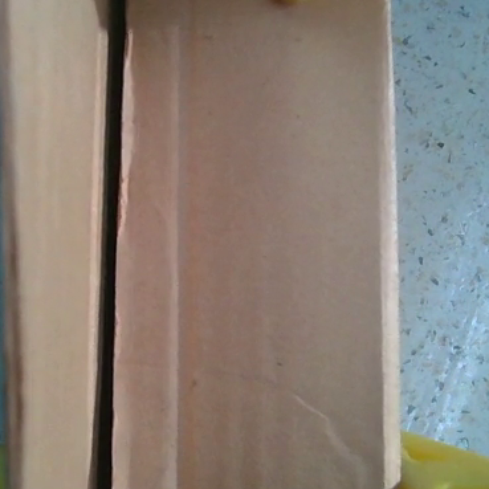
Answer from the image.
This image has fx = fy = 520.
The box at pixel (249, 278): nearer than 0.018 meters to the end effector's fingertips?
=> no
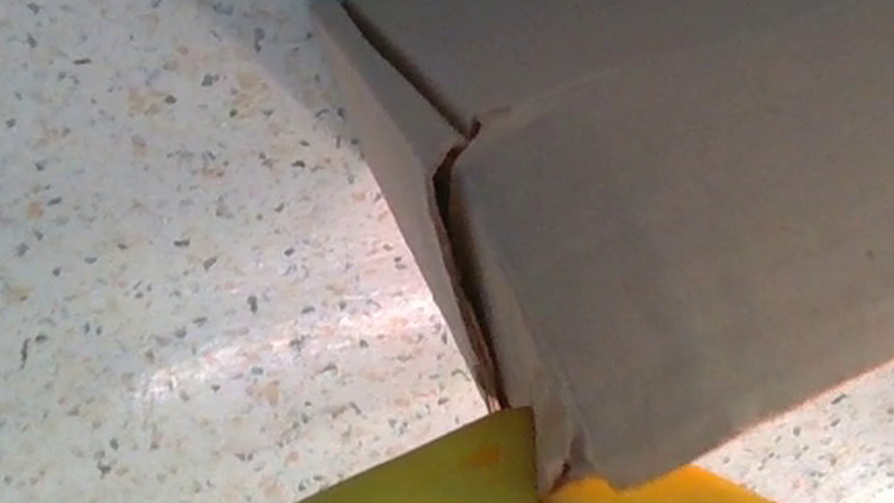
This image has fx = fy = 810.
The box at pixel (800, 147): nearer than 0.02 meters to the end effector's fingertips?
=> no
